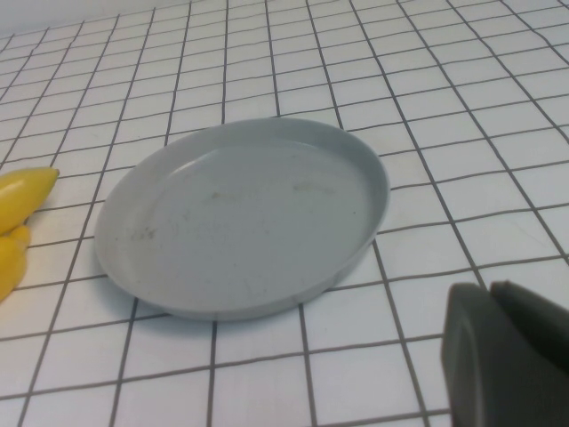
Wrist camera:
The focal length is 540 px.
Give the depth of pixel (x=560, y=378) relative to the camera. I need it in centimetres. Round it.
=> 8 cm.
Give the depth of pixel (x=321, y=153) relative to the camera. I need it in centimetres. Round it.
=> 40 cm.
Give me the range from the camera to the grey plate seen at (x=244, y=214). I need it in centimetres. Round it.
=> 36 cm.
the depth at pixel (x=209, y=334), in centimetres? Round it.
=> 29 cm.
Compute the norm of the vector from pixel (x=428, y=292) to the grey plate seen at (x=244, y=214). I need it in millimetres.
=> 133 mm.
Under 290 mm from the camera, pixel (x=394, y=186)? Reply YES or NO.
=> NO.
